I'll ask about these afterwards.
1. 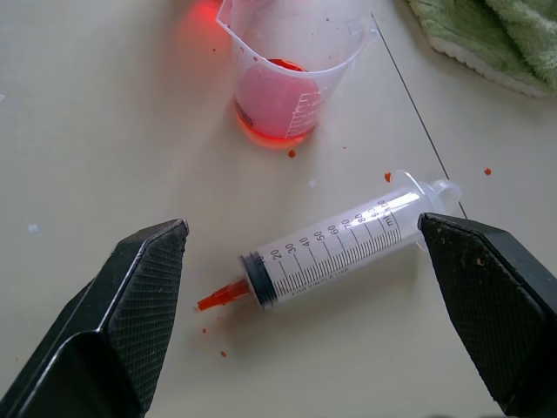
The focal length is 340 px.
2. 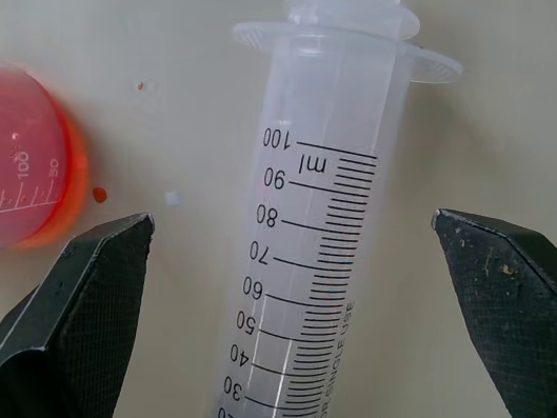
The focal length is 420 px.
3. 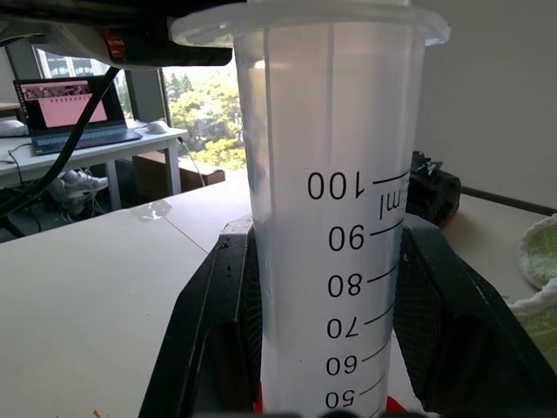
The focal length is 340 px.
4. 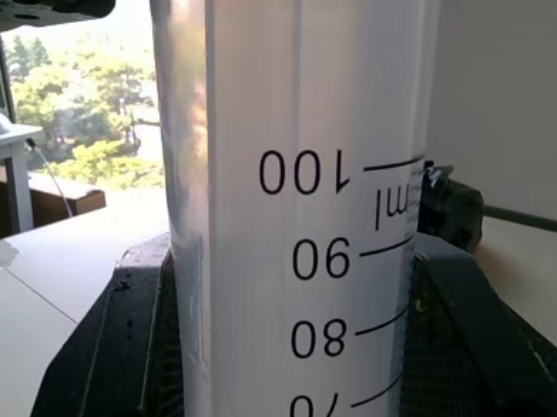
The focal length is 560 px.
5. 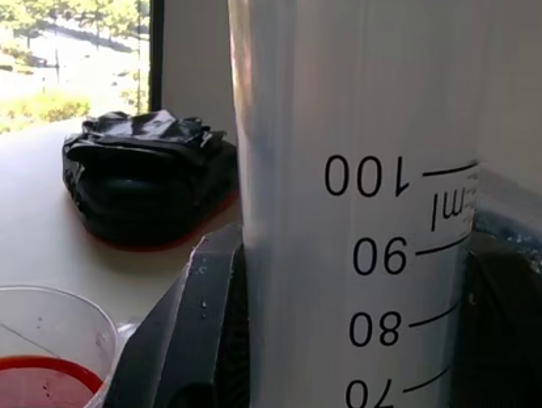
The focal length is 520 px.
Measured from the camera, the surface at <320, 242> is 7 cm away.
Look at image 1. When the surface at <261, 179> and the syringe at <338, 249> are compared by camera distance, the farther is the surface at <261, 179>.
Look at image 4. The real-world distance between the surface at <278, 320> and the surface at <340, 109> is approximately 3 cm.
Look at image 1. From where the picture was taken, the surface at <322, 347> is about 23 cm away.
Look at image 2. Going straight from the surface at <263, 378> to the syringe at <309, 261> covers 4 cm.
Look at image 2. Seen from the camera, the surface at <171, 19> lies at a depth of 14 cm.
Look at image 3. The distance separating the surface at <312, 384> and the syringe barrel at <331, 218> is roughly 4 cm.
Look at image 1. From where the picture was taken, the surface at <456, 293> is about 8 cm away.
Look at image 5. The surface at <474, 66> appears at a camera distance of 7 cm.
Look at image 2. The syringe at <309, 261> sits 11 cm from the camera.
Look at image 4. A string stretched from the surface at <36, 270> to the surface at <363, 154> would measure 51 cm.
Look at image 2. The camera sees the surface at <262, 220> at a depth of 11 cm.
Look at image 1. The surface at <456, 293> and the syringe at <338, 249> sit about 13 cm from each other.
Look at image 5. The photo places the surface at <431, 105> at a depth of 6 cm.
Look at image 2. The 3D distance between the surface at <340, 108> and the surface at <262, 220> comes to 4 cm.
